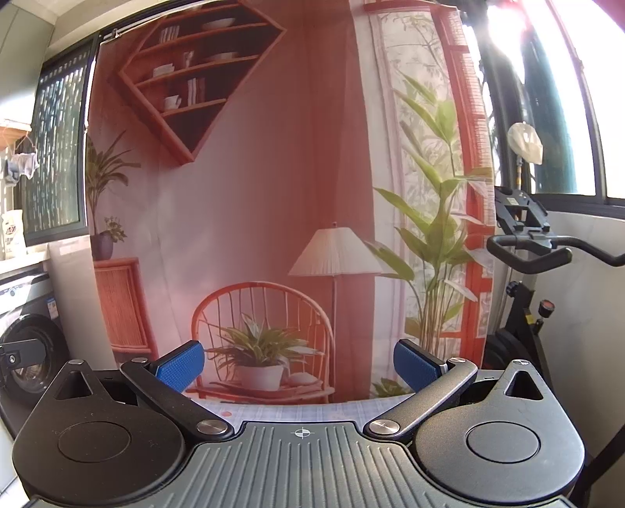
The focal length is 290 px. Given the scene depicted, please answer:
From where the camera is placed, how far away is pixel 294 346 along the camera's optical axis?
79.9 cm

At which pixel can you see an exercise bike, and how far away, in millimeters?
(527, 265), 478 millimeters

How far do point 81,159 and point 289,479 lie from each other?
1.725 m

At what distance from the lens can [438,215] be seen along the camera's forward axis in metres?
0.712

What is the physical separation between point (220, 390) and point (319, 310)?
0.407 m

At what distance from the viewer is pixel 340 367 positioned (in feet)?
2.685

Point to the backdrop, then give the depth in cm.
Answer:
(249, 195), 71.1 cm

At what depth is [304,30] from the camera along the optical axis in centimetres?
60.2

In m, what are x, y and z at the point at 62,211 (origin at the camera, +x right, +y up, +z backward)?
(-1.458, 0.377, -1.334)

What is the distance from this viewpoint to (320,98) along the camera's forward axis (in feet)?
2.139

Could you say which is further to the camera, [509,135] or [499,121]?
[499,121]

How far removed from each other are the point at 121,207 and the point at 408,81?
2.899 feet

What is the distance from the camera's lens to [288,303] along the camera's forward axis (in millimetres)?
769

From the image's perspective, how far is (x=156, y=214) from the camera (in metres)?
0.726

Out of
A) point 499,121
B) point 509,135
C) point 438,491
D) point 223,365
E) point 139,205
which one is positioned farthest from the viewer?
point 499,121

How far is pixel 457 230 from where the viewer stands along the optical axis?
2.359 ft

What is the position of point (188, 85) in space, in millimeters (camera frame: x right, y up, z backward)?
(-306, 520, -647)

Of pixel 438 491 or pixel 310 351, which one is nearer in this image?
pixel 438 491

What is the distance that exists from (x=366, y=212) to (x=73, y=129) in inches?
68.66
